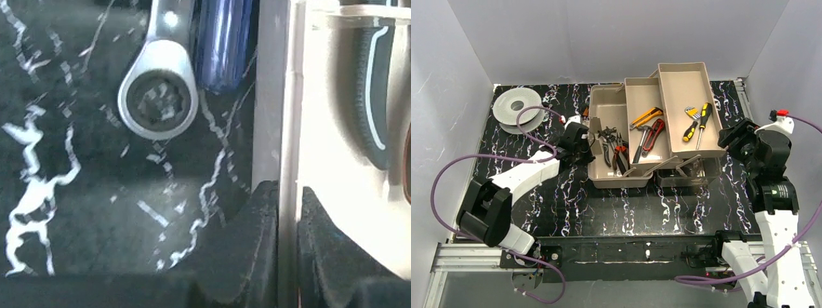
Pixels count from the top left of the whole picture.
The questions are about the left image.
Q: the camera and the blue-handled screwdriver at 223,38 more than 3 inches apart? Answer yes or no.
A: Yes
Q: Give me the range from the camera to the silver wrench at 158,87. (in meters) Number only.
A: 0.207
